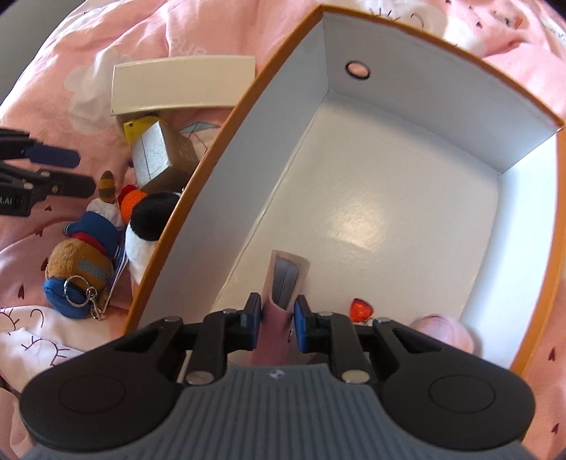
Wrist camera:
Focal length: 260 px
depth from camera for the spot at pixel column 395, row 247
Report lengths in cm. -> 21.9 centimetres.
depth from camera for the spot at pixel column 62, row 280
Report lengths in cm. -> 17.5 centimetres.
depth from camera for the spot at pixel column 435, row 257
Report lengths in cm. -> 20.9 centimetres.
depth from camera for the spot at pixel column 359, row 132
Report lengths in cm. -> 23.9 centimetres.
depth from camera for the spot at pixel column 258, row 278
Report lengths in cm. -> 23.8 centimetres.
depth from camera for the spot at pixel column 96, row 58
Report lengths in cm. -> 20.9 centimetres.
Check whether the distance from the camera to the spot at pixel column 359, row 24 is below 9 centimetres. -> No.
